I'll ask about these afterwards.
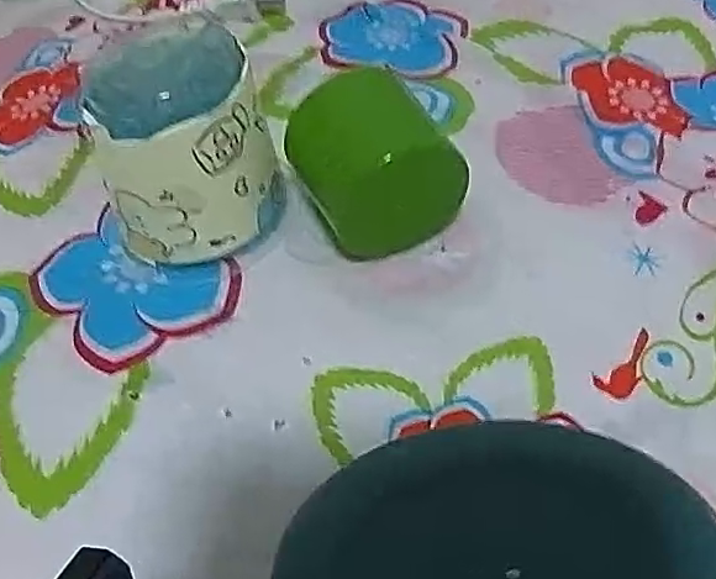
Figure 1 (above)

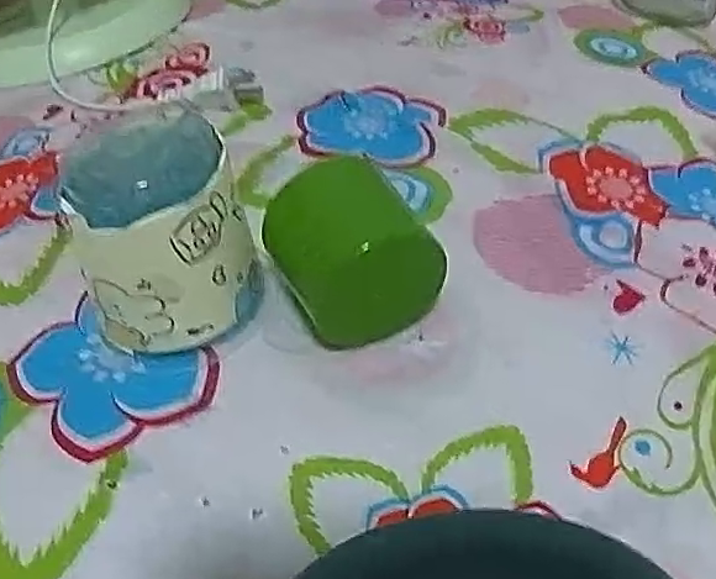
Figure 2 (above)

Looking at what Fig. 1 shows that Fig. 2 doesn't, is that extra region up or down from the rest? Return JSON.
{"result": "down"}

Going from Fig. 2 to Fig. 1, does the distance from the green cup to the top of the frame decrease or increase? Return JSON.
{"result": "decrease"}

